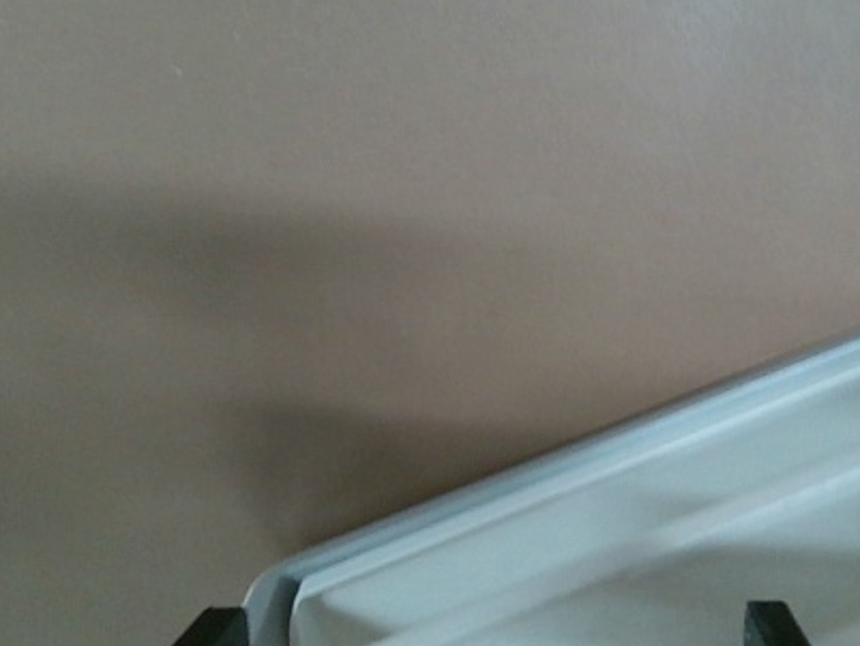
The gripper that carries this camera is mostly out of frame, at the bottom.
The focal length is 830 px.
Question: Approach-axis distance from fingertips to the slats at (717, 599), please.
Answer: About 6.6 cm.

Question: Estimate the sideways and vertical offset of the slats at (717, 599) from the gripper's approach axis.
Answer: 5.7 cm right, 2.5 cm down.

